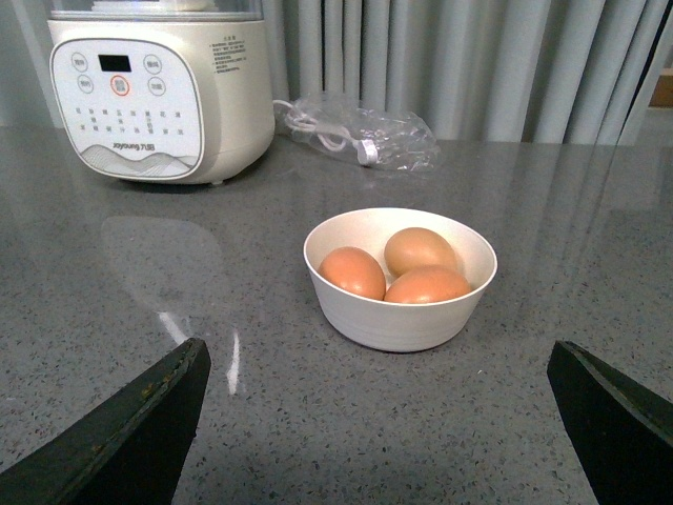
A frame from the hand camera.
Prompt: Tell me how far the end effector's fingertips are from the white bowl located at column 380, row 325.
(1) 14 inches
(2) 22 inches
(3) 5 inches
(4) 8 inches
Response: (3) 5 inches

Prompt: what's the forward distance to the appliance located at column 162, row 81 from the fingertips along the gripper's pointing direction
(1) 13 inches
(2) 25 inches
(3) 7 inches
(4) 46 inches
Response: (1) 13 inches

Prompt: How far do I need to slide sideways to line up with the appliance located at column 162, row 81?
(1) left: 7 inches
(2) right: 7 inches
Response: (1) left: 7 inches

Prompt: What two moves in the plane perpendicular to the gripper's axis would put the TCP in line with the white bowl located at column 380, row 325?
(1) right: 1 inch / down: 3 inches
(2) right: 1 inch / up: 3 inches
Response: (1) right: 1 inch / down: 3 inches

